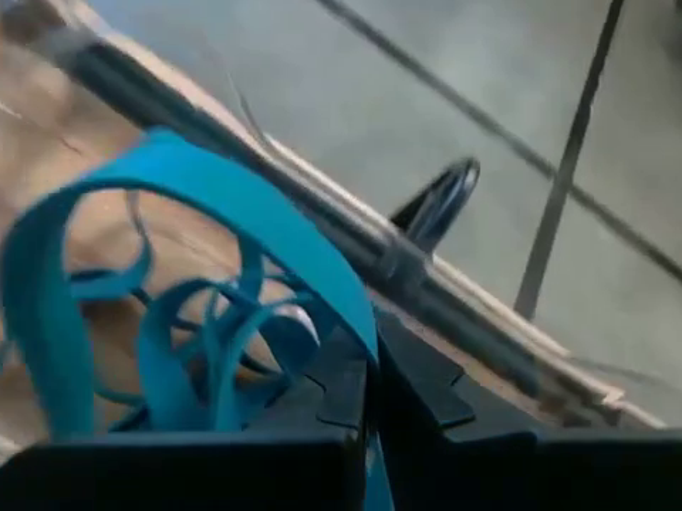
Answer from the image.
The picture puts the spot at x=391, y=310 at a depth of 25 centimetres.
The distance between the camera and the spot at x=623, y=144 comes out to 211 centimetres.
The distance of the spot at x=391, y=310 from the spot at x=452, y=330 is about 4 centimetres.
